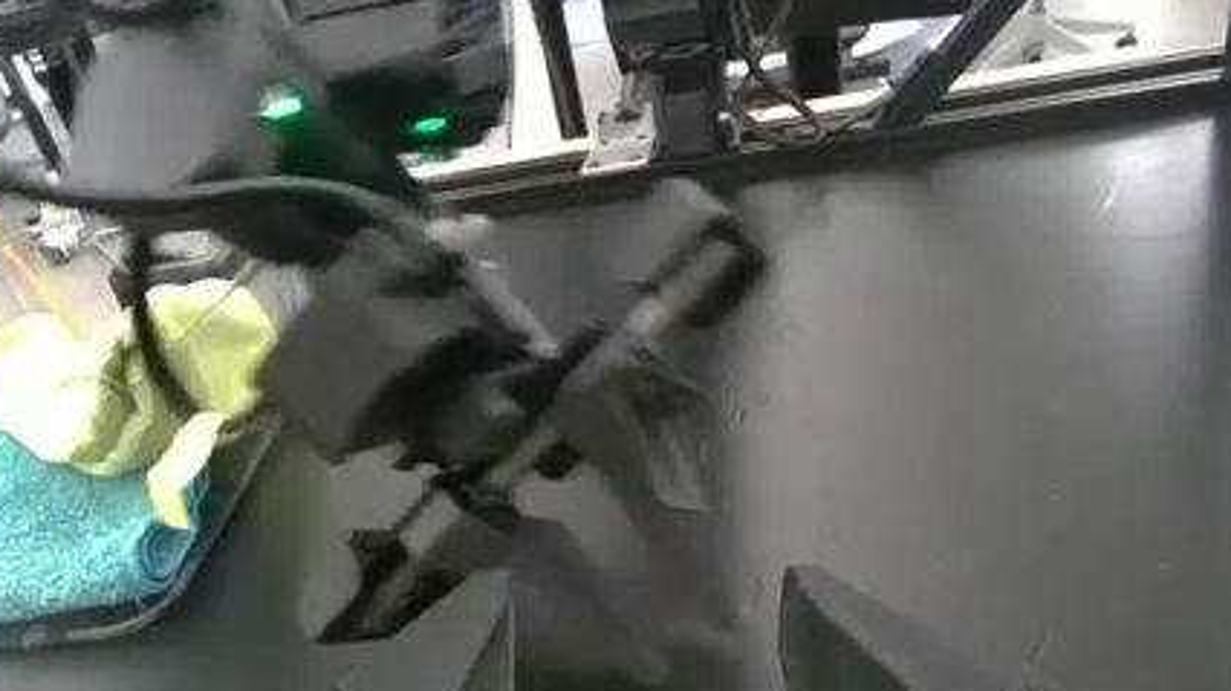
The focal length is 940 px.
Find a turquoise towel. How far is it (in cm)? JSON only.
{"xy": [53, 544], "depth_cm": 38.5}
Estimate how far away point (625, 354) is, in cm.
28.1
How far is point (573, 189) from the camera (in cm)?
68.4
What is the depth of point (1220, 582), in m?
0.298
